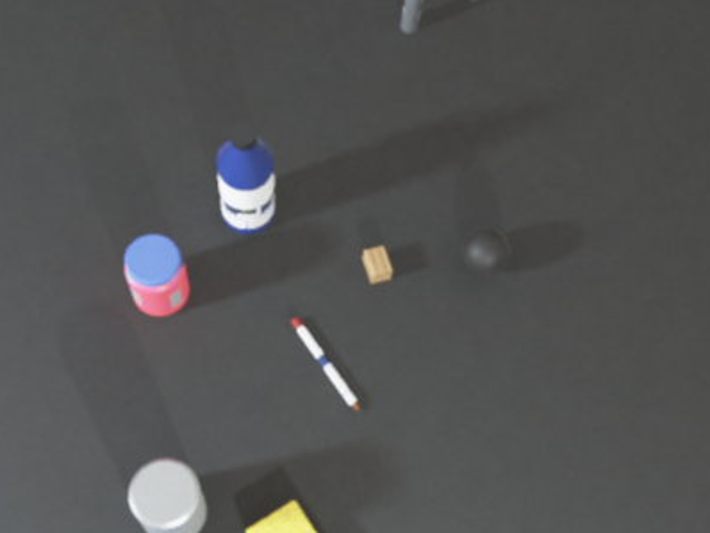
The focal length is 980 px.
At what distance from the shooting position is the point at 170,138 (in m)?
1.31

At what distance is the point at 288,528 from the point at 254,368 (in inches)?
8.11

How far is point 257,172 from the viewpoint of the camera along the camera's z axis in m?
1.14

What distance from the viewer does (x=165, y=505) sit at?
988 mm

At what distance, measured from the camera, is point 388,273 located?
48.16 inches

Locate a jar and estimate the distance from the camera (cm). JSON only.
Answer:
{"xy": [156, 275], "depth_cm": 111.5}

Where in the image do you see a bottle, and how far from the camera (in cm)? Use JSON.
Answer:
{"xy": [245, 180], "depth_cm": 113.9}

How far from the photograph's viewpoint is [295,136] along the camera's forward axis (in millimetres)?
1322

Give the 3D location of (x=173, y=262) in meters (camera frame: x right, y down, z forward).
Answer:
(-0.210, -0.004, 1.124)

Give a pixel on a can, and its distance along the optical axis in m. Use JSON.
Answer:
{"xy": [168, 501], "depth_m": 0.990}

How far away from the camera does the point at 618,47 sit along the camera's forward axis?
1421 mm

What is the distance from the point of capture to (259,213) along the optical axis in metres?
1.21

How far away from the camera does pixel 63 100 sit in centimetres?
132.2

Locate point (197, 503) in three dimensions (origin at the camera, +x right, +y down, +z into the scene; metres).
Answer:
(-0.165, 0.247, 0.995)
